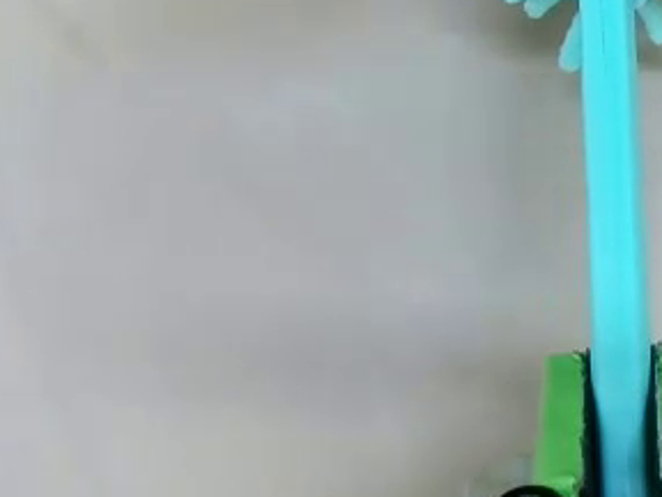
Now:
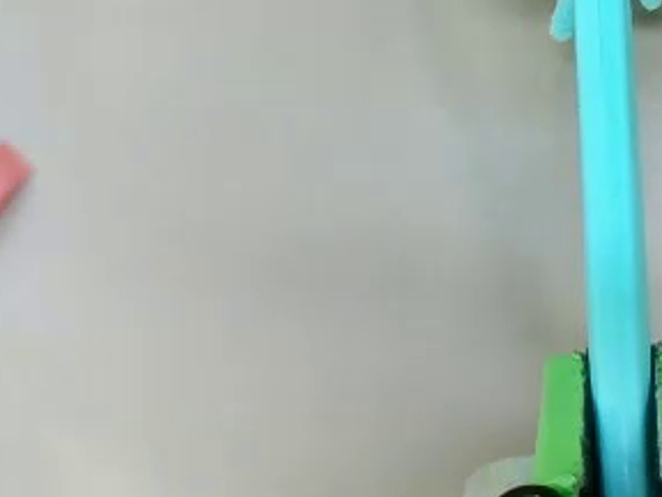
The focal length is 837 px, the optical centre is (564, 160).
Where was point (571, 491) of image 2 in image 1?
on the gripper
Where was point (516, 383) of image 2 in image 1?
[4, 315]
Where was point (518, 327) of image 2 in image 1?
[4, 267]
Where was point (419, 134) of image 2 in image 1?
out of view
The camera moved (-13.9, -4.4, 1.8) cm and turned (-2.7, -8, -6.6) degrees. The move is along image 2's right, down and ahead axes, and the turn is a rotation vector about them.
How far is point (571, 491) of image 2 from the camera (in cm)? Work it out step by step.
Match in image 1: it moves with the camera, so can't triangulate
Depth: about 11.1 cm
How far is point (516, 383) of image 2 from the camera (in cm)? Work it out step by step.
Match in image 1: (4, 315)
Lens distortion: too large to triangulate
Depth: about 23.3 cm
